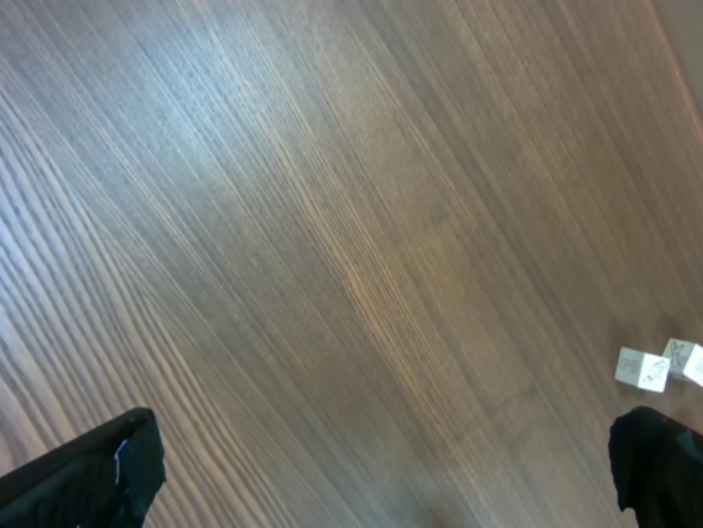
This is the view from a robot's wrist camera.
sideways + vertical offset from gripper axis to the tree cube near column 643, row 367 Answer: You'd move 21.4 cm to the right and 18.7 cm down.
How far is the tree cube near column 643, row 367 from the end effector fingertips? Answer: The tree cube near column 643, row 367 is 38.4 cm away.
